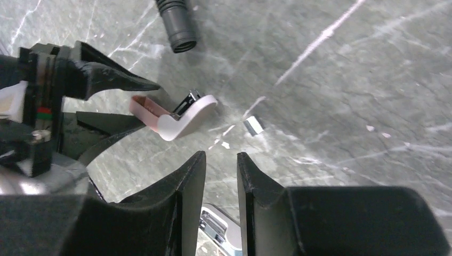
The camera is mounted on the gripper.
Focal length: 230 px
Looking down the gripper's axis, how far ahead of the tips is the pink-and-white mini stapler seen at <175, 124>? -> About 5.9 centimetres along the axis.
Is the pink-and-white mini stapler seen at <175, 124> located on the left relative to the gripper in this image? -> yes
